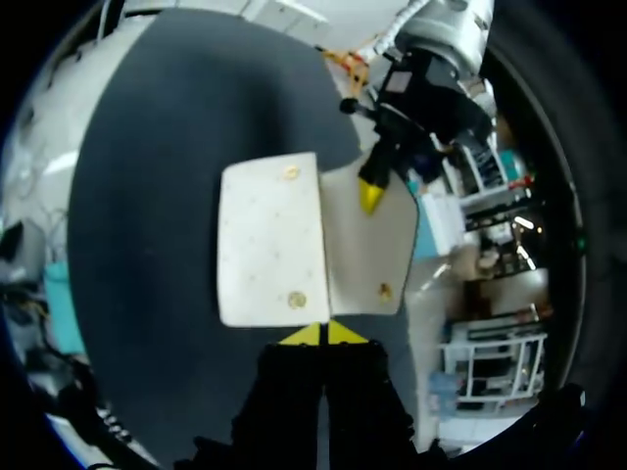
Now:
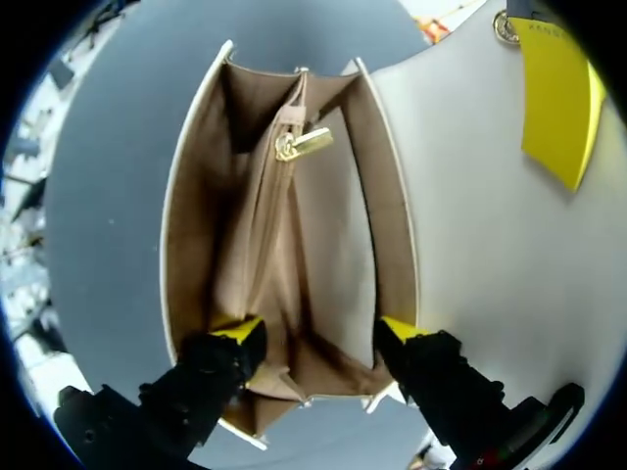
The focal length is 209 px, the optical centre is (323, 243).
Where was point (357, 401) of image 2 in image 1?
hidden
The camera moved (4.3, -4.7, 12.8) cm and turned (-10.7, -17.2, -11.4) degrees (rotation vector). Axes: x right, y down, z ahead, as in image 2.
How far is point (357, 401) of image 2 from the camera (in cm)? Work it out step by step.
Same point in image 1: hidden, so can't triangulate
Depth ≈ 23.9 cm
